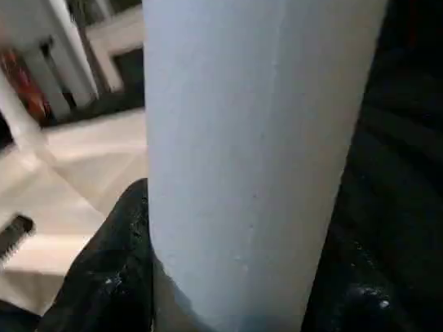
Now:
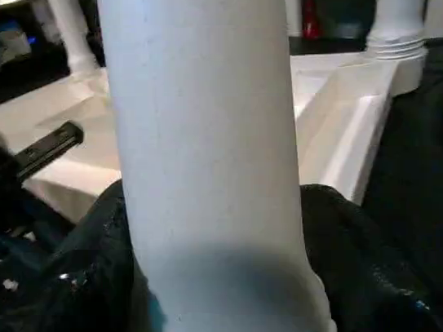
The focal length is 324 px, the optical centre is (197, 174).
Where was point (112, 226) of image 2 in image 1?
on the gripper
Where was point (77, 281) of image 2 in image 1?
on the gripper
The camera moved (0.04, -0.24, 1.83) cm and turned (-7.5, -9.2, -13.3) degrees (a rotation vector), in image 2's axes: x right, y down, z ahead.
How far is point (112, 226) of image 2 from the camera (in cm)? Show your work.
Same point in image 1: it moves with the camera, so can't triangulate
Depth ≈ 7.4 cm
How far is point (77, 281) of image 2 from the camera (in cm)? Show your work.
Same point in image 1: it moves with the camera, so can't triangulate
Depth ≈ 5.9 cm
